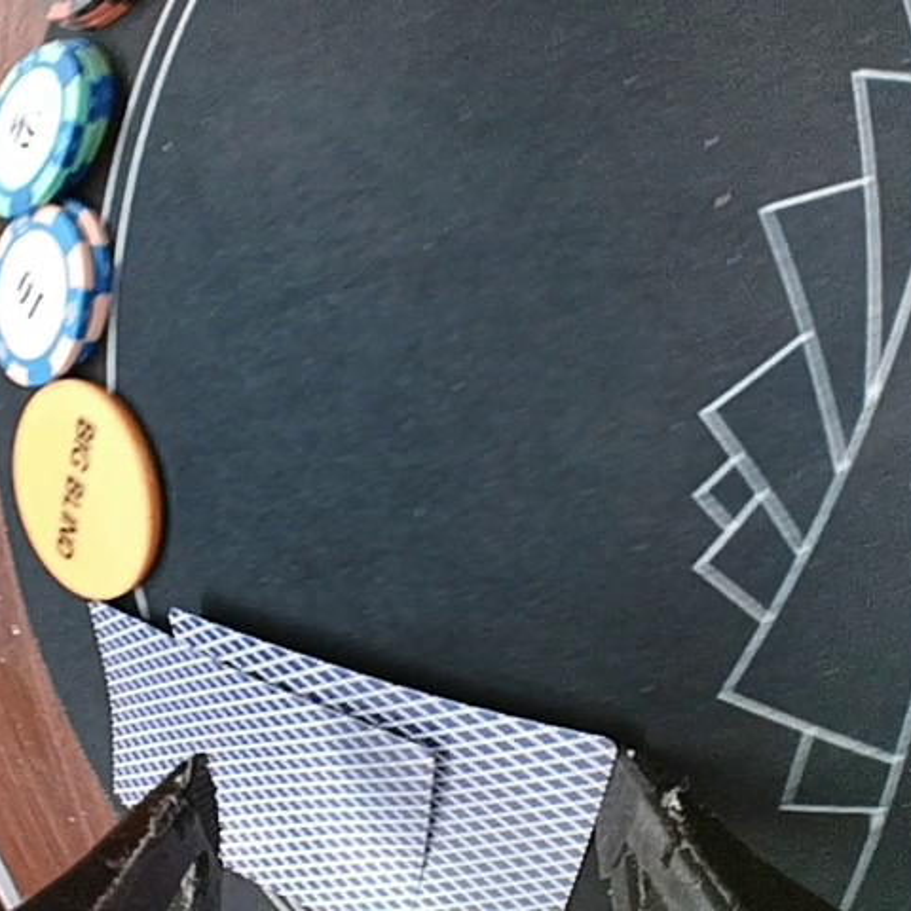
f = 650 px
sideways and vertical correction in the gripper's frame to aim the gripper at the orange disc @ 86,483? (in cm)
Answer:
left 6.9 centimeters and up 3.0 centimeters
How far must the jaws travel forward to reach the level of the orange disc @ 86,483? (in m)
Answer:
~0.049 meters
